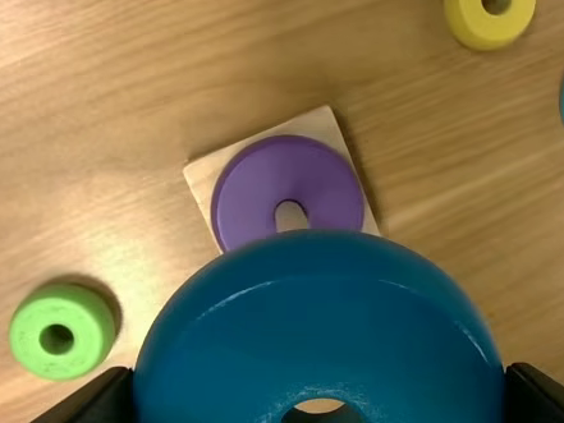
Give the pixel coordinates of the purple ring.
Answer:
[282,166]

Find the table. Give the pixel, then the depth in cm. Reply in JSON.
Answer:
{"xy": [154, 40], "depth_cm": 26.5}

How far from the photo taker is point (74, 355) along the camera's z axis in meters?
0.275

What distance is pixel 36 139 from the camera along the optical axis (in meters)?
0.271

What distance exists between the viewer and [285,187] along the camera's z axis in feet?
0.815

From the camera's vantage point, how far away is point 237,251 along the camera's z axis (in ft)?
0.288

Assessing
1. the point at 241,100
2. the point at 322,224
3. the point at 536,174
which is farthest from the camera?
the point at 536,174

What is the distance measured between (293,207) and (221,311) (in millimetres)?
170

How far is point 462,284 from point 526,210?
0.199 feet

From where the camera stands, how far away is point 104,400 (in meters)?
0.074

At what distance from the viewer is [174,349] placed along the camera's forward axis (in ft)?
0.263

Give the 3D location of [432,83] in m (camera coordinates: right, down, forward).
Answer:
(0.086, -0.073, 0.281)

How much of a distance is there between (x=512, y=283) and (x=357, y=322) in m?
0.269

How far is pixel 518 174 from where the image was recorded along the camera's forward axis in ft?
0.970

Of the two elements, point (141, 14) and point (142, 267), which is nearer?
point (141, 14)

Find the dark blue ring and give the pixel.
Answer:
[320, 281]

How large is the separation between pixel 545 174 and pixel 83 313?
27.9cm

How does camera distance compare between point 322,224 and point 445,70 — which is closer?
point 322,224

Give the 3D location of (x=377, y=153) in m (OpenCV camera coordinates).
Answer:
(0.055, -0.033, 0.286)

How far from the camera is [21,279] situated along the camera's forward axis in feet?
0.933
